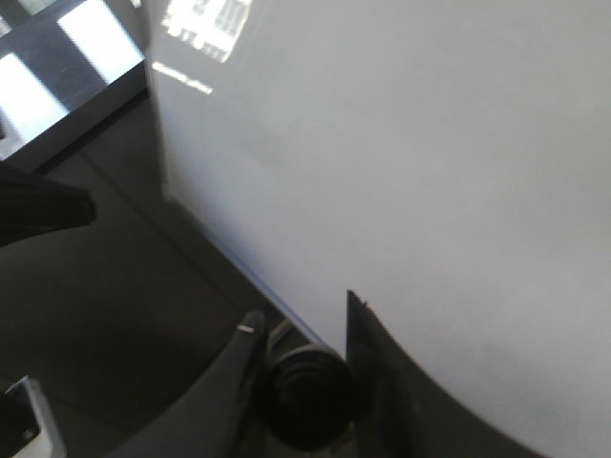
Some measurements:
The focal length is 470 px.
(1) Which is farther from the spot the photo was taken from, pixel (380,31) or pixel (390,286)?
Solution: pixel (390,286)
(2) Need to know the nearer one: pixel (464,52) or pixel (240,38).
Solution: pixel (464,52)
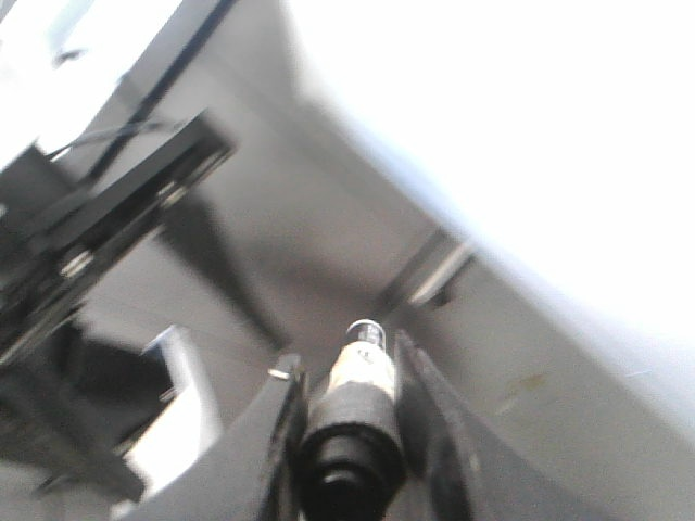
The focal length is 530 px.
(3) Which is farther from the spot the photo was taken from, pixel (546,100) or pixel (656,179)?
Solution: pixel (546,100)
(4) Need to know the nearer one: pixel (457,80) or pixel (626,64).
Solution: pixel (626,64)
